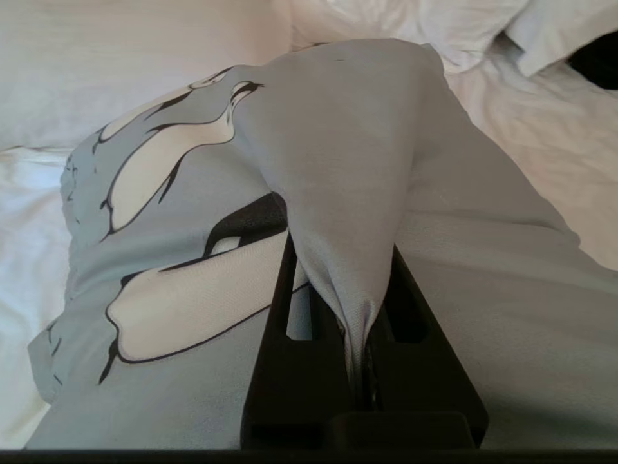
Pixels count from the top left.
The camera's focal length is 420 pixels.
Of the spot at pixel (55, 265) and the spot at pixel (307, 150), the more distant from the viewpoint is the spot at pixel (55, 265).
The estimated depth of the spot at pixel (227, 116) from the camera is 18.5 centimetres.
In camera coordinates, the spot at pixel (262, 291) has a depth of 11.9 centimetres.
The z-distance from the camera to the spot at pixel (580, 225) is 53.8 centimetres.
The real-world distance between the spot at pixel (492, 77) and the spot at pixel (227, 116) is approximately 76.3 centimetres.
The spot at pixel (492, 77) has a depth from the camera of 79.3 centimetres.
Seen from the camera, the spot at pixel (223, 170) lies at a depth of 16.2 centimetres.
